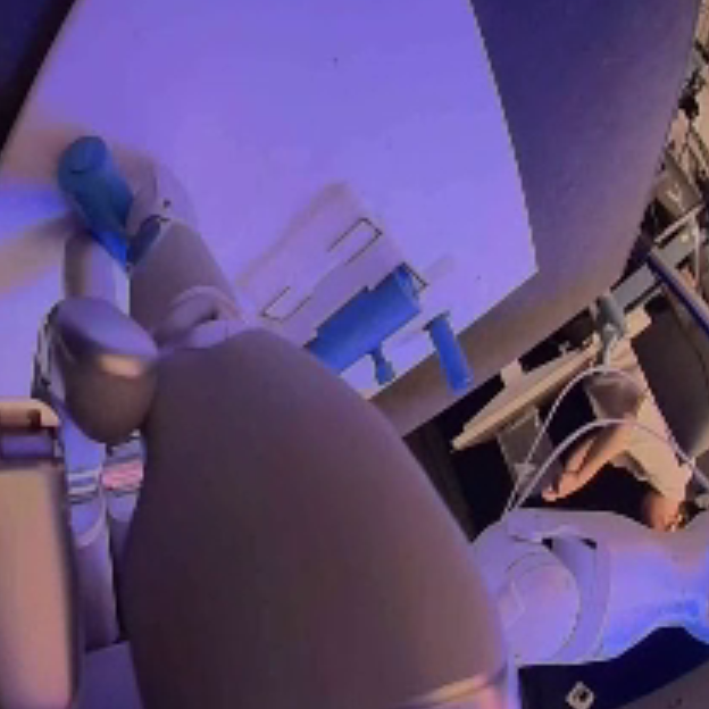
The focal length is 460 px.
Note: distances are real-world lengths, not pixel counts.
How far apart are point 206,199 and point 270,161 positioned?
2.2cm

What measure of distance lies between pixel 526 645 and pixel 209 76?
1.291 ft

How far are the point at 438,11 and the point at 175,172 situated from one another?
86 mm

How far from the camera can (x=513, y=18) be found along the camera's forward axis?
5.79 inches

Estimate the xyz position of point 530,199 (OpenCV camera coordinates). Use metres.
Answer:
(0.110, -0.073, 0.275)

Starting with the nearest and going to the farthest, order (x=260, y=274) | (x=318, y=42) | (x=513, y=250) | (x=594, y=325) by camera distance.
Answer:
(x=318, y=42) → (x=260, y=274) → (x=513, y=250) → (x=594, y=325)

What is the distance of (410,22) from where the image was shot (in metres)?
0.123

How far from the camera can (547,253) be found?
38.5 centimetres

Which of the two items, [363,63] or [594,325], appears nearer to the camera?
[363,63]

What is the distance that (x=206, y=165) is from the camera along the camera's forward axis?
0.121 metres

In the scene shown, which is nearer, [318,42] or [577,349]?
[318,42]

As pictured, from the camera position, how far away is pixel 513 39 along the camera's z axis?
15.5 centimetres

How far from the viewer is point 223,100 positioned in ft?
0.355

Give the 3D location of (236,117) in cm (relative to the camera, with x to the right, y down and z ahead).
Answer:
(-2.9, -5.1, 11.5)

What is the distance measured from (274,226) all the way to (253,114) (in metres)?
0.047

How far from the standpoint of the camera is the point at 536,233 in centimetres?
32.8

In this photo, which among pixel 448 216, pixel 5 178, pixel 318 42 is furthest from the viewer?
pixel 448 216

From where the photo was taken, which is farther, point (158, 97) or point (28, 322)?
point (28, 322)

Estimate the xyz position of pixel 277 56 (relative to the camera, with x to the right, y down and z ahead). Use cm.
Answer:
(-1.6, -6.1, 10.8)

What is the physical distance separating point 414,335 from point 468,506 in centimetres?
224.7

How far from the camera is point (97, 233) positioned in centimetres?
10.6

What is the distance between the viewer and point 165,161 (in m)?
0.112

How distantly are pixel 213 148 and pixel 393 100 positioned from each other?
0.061m
